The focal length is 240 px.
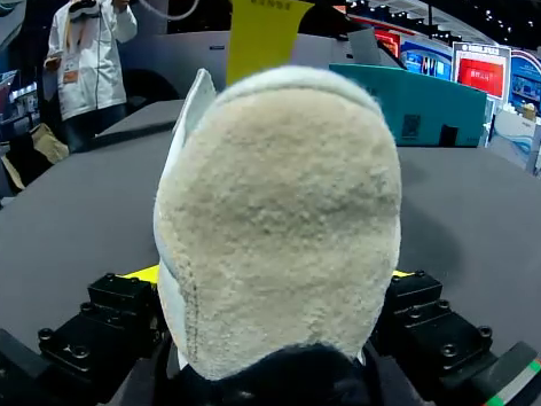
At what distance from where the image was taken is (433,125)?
37.9cm

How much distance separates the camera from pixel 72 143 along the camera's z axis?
3.009 feet

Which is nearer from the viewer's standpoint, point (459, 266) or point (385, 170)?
point (385, 170)

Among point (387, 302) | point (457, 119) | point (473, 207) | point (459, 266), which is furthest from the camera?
point (457, 119)

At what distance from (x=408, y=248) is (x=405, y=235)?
0.056ft

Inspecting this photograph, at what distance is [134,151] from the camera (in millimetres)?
348

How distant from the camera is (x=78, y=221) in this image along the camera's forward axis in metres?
0.19

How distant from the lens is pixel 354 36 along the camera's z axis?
2.401 ft

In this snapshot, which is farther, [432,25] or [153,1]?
[432,25]

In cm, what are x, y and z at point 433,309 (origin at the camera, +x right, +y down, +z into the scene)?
(5.4, 3.7, 6.2)

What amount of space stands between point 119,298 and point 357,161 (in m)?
0.08

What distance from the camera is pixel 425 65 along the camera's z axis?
3.82 metres

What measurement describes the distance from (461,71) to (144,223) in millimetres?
6196

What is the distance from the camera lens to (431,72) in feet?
12.70

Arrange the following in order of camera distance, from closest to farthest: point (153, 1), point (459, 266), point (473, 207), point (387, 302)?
1. point (387, 302)
2. point (459, 266)
3. point (473, 207)
4. point (153, 1)

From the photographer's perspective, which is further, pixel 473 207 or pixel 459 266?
pixel 473 207

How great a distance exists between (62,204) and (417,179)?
44.3 cm

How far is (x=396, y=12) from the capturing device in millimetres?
3300

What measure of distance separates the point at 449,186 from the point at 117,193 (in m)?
0.41

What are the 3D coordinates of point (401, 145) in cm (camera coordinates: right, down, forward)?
(24.3, -10.1, 39.2)

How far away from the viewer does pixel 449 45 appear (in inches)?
138.58

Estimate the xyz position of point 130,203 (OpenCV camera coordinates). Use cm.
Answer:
(-14.4, 0.4, 22.0)

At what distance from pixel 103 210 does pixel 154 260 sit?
10.2 centimetres
